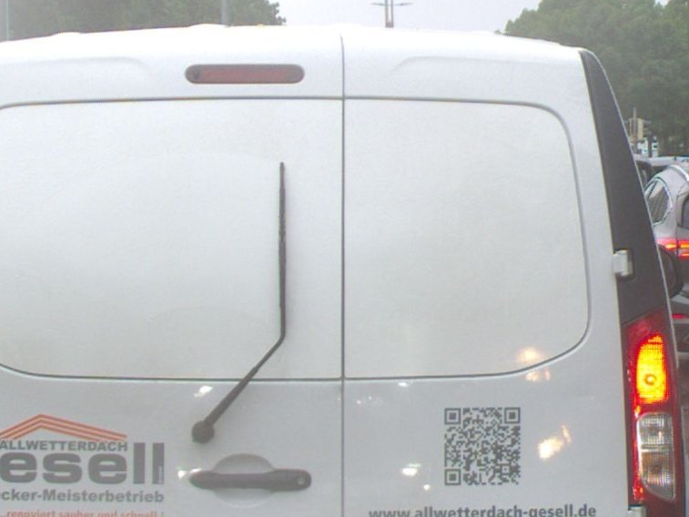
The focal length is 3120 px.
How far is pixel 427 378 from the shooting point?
602 cm

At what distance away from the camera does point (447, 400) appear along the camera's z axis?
19.8 feet

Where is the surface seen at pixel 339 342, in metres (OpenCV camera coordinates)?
(-0.01, 0.16, 6.01)

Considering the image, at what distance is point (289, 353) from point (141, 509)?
411 millimetres

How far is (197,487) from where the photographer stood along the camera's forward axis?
19.7 feet

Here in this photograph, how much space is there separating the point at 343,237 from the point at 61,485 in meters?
0.72

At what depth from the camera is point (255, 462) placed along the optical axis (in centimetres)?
603

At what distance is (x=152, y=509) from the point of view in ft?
19.5

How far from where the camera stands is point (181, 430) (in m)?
6.02

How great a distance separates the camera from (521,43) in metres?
6.11

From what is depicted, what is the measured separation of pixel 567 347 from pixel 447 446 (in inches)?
11.9

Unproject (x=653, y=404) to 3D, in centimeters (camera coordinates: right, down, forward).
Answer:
(60, 28, 603)

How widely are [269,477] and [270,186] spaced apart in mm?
559

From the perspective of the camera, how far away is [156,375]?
6.03m

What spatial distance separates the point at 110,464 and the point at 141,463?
6cm

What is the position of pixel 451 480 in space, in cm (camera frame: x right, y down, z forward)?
(21, 43, 604)

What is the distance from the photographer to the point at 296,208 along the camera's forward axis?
6.05m

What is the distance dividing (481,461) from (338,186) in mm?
594
